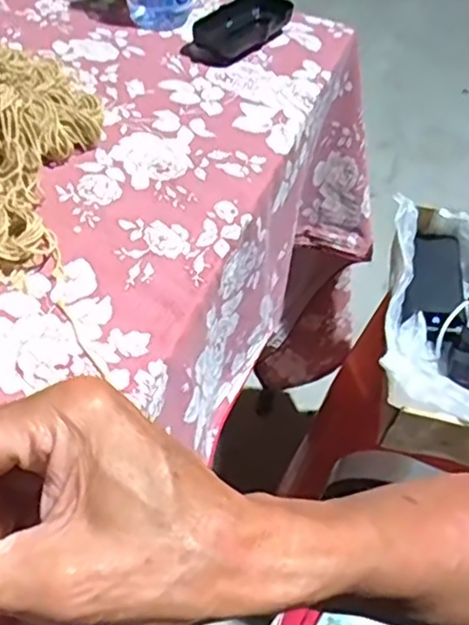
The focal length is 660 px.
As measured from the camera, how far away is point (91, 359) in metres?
0.40

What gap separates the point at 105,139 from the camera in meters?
0.54

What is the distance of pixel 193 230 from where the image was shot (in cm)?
47.7

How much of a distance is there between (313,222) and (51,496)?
666mm

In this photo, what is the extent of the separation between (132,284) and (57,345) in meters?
0.07

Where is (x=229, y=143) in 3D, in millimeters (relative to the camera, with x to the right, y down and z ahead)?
(-4, -139, 550)

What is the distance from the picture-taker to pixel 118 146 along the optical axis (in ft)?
1.77

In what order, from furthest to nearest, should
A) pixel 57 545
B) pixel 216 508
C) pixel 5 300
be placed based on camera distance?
pixel 5 300
pixel 216 508
pixel 57 545

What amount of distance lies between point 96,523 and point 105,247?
28.6cm

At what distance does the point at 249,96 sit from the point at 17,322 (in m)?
0.31

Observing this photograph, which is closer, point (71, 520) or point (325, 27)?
point (71, 520)

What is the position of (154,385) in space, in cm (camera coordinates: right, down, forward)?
(-4.8, 4.4, 39.5)

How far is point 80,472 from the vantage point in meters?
0.21

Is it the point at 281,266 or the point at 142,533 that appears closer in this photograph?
the point at 142,533

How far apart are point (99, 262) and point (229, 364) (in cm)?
20.5

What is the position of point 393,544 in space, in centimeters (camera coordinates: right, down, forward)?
(6.4, 9.4, 26.3)

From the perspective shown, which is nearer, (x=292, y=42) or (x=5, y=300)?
(x=5, y=300)

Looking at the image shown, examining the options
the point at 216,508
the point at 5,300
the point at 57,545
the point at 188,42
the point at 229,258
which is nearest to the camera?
the point at 57,545

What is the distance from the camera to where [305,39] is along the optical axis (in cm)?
67.6

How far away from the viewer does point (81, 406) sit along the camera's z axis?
212 millimetres

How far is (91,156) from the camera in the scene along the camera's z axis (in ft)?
1.73

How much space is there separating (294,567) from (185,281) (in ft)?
0.81

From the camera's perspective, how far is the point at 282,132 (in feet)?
1.85
